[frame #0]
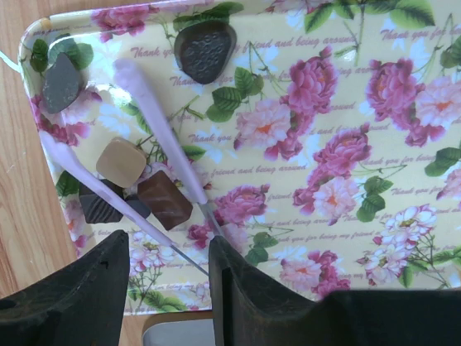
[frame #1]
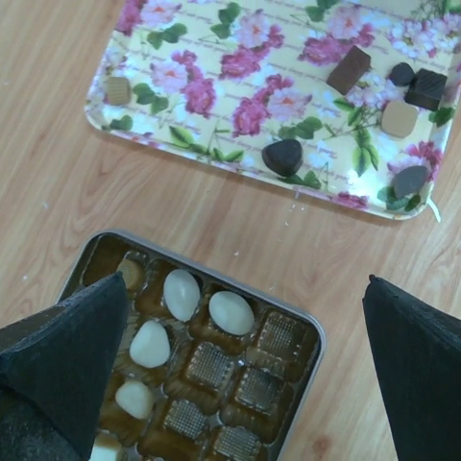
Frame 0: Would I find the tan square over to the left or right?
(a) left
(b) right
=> (a)
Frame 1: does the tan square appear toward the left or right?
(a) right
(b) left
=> (a)
